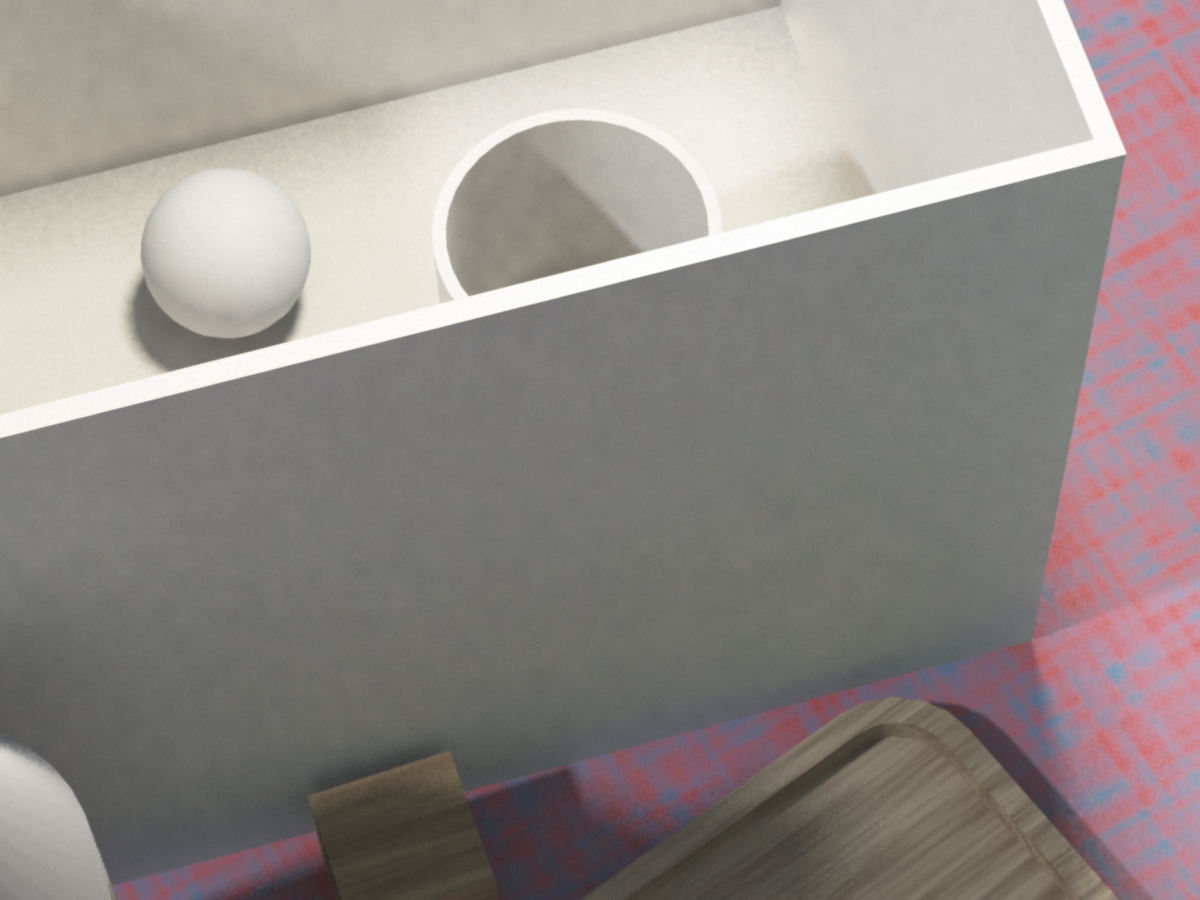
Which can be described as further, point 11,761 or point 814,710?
point 814,710

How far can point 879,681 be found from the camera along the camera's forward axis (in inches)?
35.50

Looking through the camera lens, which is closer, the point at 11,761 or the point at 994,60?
the point at 11,761

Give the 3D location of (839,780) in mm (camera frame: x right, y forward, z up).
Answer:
(57, 886, -79)

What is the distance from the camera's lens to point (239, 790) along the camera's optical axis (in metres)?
0.854

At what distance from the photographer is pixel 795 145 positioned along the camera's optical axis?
0.971 metres

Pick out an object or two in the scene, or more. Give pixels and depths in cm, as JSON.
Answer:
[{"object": "ball", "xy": [225, 252], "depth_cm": 91.3}]

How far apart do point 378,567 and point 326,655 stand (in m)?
0.038

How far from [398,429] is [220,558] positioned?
5.3cm

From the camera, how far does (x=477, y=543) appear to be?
77.9 cm

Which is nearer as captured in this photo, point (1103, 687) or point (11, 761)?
point (11, 761)

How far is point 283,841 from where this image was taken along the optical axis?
88.5 cm

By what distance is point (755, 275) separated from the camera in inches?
28.08

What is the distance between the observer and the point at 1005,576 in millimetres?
868

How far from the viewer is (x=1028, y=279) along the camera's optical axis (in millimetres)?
745

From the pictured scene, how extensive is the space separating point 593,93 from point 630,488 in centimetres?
22.8

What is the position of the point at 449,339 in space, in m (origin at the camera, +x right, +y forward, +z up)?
(-0.029, 0.702, 0.021)

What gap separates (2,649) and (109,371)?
7.58 inches
